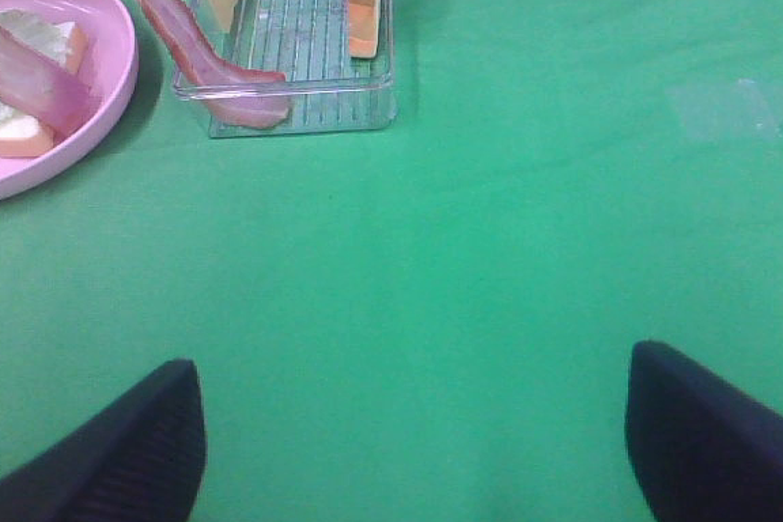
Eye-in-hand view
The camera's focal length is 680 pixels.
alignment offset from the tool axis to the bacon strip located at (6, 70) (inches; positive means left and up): (9, 0)
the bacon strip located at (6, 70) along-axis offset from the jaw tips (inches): 13
